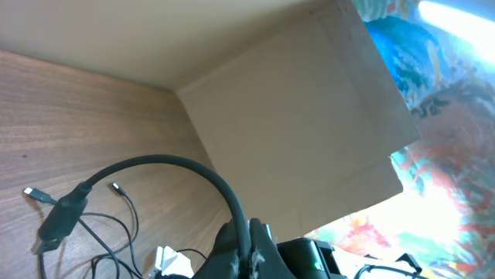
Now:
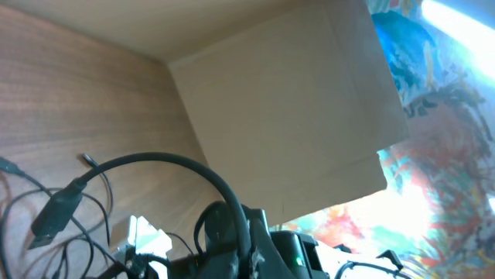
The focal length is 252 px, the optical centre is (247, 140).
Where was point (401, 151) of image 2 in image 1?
[418, 152]
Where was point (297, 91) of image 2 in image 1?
[302, 104]
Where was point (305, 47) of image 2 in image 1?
[305, 62]
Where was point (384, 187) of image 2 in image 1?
[401, 191]
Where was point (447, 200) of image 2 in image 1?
[475, 199]
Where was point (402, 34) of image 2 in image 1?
[403, 37]
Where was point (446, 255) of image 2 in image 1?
[483, 259]
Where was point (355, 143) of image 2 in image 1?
[365, 149]
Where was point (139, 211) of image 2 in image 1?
[160, 231]
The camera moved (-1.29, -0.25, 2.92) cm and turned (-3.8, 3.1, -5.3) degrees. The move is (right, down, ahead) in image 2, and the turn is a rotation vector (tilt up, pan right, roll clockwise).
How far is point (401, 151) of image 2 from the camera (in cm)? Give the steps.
Same point in image 1: (418, 152)
Lens distortion: small
Corrected for the turn = (418, 152) rotated by (3.8, -3.1, 5.3) degrees = (397, 150)
Shift in x = 397 - 401 = -4 px, too small to triangulate
Estimated depth: about 234.3 cm
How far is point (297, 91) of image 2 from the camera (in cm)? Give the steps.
Same point in image 1: (302, 104)
Lens distortion: small
Corrected for the turn = (302, 104) rotated by (3.8, -3.1, 5.3) degrees = (292, 92)
Shift in x = 292 - 297 = -5 px, too small to triangulate
Estimated depth: about 95.8 cm
